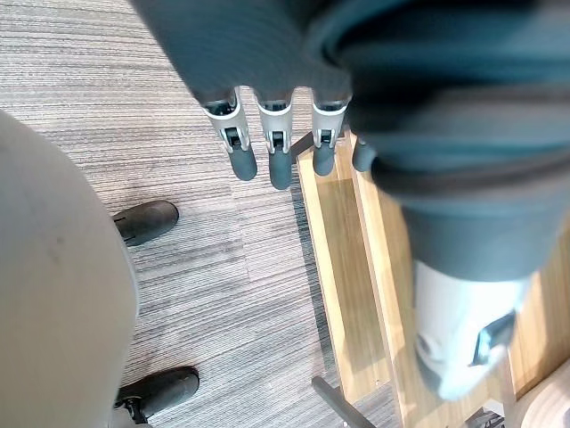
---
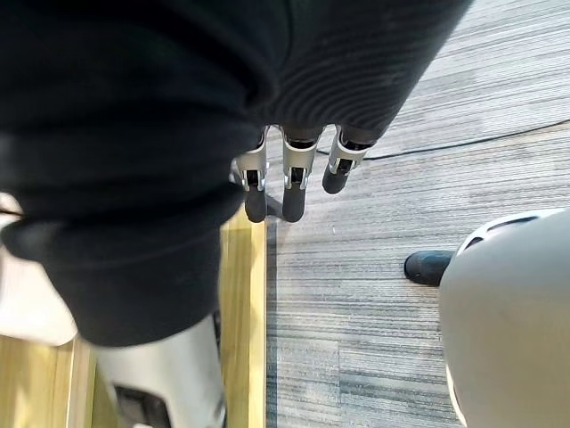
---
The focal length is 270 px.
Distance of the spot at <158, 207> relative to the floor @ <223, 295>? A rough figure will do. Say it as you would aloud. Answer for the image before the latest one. two hundred nineteen millimetres
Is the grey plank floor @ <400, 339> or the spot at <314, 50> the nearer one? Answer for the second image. the spot at <314, 50>
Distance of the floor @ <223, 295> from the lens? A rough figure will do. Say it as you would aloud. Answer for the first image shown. five hundred sixty millimetres
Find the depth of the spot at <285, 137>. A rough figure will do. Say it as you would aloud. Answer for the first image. one hundred thirty-four millimetres
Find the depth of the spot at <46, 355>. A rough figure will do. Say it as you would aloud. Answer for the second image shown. two hundred thirty-two millimetres
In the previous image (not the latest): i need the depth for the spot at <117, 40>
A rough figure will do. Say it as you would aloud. four hundred eighty-six millimetres
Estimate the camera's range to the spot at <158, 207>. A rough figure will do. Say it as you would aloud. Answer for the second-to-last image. four hundred eighty-four millimetres
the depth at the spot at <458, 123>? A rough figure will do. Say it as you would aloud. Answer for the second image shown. five hundred twenty-six millimetres
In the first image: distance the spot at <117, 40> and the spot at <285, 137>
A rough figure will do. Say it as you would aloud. five hundred fifty-two millimetres
